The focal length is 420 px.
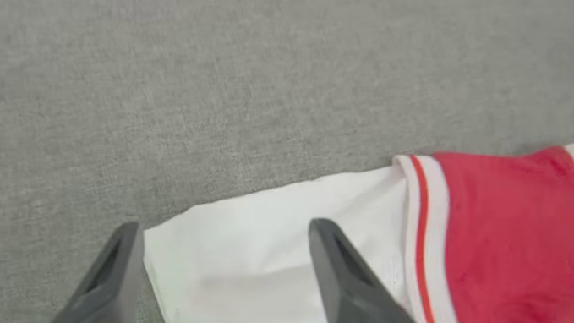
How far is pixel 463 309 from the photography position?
182 mm

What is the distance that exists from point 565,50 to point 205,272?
0.256 metres

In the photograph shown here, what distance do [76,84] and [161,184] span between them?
0.225ft

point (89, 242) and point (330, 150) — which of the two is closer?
point (89, 242)

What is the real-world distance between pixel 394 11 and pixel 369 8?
0.016 metres

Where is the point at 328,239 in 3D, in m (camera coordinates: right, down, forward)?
(0.009, 0.018, 0.095)

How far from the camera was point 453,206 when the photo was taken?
0.195m

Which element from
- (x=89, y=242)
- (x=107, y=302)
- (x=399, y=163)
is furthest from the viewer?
(x=399, y=163)

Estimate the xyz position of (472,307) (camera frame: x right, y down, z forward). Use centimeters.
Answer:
(7.8, 6.2, 18.4)

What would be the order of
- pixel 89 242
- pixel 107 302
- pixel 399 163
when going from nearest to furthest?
pixel 107 302, pixel 89 242, pixel 399 163

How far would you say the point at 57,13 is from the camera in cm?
20.8

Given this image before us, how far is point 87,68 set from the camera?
19.8 centimetres

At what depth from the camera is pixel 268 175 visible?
7.69 inches

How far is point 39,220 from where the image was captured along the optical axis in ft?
0.546

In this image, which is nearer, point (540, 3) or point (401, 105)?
point (401, 105)

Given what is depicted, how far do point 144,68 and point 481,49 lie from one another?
0.629 ft

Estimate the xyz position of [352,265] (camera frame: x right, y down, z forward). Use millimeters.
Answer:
(13, 22, 88)

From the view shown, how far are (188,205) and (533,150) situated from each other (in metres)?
0.182

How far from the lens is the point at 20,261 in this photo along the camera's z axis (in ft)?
0.520

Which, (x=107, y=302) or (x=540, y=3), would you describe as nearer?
(x=107, y=302)

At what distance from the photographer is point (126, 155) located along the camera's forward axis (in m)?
0.185

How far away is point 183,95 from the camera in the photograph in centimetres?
20.3

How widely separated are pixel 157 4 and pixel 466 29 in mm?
181
